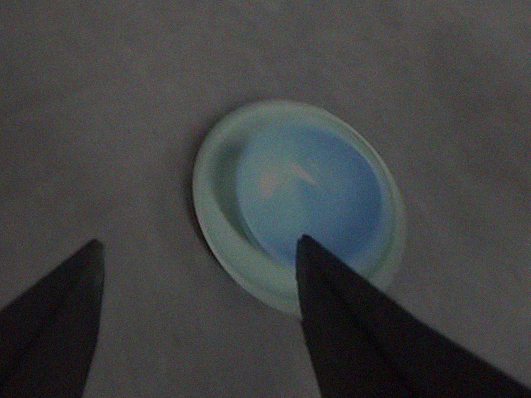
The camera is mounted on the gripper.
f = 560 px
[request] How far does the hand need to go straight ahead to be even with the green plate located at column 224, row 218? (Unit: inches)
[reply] Approximately 13.3 inches.
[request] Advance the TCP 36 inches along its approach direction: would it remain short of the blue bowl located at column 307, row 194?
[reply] Nope
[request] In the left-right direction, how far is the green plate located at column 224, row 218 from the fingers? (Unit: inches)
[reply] 0.7 inches to the right, approximately.
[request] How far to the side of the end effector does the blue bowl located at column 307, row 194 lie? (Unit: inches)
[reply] 3.9 inches to the right, roughly.
